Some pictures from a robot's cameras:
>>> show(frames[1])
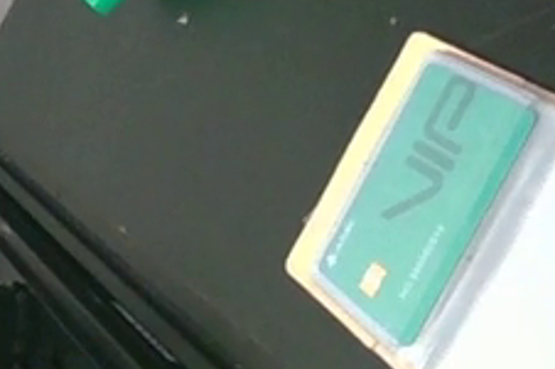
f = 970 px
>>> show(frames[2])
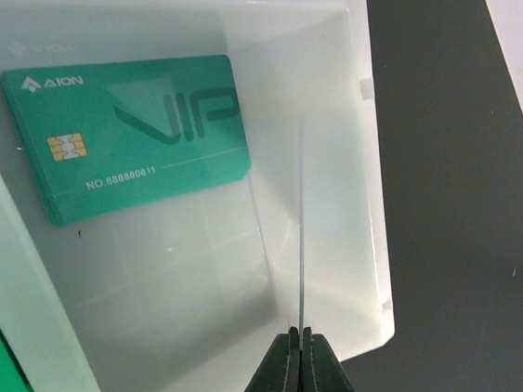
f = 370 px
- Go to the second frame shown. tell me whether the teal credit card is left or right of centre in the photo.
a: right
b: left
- b
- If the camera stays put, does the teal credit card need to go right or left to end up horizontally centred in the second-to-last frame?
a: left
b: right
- a
